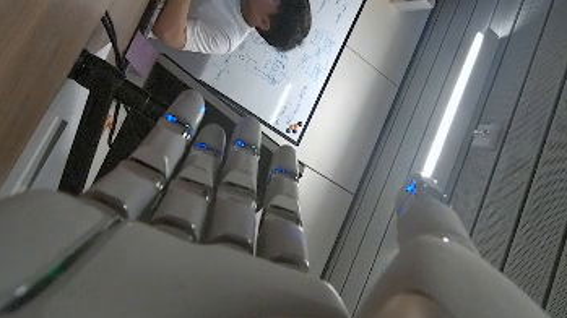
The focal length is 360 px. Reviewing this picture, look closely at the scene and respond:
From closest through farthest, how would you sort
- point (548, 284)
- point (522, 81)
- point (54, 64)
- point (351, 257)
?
point (54, 64) < point (548, 284) < point (522, 81) < point (351, 257)

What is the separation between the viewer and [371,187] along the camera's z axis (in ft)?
8.316

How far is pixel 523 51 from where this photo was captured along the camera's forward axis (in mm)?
1929

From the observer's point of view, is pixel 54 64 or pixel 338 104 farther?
pixel 338 104

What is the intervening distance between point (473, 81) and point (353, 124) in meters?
0.848

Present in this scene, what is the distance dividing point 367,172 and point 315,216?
1.639 ft

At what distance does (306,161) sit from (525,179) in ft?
4.303

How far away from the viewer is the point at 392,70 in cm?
276.4

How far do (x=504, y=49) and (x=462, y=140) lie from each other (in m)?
0.579

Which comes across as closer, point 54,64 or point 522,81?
point 54,64

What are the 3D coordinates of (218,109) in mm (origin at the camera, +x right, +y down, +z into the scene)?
(-130, -93, 741)

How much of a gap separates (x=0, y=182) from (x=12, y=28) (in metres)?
0.241

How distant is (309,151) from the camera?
8.227ft

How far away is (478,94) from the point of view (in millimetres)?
2064

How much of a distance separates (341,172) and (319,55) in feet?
2.626

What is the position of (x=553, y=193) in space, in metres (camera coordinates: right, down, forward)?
(1.141, 0.137, 1.460)

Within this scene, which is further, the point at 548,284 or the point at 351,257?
the point at 351,257

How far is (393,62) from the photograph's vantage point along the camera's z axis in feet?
9.080

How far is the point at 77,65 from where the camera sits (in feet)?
1.771

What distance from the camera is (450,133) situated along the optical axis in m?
1.984

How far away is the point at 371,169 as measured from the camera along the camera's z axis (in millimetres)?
2634

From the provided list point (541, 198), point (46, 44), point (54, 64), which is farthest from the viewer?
point (541, 198)

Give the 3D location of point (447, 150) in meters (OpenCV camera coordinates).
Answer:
(0.927, -0.046, 1.975)
